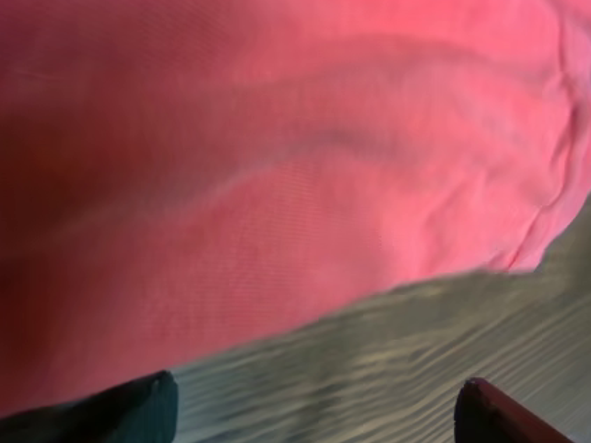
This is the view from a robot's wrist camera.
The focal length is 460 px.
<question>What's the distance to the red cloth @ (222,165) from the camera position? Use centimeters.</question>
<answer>10.0 centimetres</answer>
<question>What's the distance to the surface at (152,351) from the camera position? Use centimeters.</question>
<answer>9.6 centimetres</answer>
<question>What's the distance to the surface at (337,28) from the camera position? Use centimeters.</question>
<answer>11.4 centimetres</answer>
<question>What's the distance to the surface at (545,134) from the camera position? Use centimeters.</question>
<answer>18.0 centimetres</answer>
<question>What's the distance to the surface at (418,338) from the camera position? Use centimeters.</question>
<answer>15.0 centimetres</answer>
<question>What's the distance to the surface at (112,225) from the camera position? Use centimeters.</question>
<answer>8.9 centimetres</answer>
